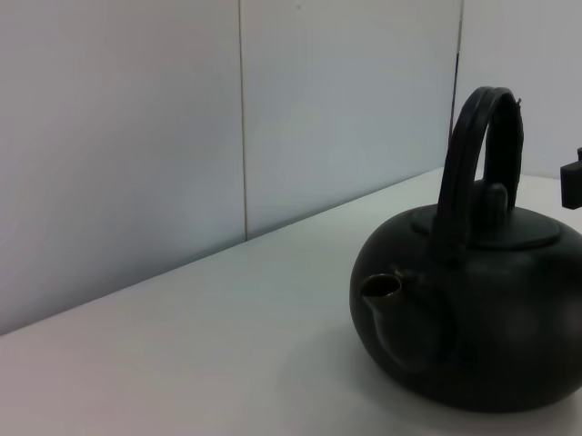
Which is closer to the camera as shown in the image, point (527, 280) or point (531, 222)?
point (527, 280)

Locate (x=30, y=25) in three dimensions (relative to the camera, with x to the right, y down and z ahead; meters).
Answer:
(-0.160, -0.123, 0.353)

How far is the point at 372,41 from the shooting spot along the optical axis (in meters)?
0.627

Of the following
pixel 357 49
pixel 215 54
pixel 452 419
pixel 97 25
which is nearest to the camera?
pixel 452 419

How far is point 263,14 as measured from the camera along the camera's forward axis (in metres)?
0.496

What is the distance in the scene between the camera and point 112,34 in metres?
0.395

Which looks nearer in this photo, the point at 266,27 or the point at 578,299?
the point at 578,299

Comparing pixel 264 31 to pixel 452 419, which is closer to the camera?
pixel 452 419

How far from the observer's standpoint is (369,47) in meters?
0.625

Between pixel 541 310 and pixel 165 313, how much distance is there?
0.797ft

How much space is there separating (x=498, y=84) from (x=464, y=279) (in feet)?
1.923

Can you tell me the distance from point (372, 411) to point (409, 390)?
1.01 inches

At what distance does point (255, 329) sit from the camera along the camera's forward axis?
1.194 ft

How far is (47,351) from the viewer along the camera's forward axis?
0.341 metres

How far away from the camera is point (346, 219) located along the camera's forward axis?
1.923 ft

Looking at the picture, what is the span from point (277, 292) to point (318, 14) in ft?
0.965

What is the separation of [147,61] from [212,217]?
0.148 metres

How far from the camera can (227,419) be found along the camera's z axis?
0.278 metres

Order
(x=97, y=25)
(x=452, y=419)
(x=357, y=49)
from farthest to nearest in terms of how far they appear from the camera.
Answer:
(x=357, y=49)
(x=97, y=25)
(x=452, y=419)

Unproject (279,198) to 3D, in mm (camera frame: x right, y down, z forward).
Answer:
(-5, -22, 566)

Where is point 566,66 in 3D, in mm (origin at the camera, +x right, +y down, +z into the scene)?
(352, -192, 699)

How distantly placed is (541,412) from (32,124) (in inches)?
13.61

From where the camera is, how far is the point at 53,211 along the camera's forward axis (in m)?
0.390
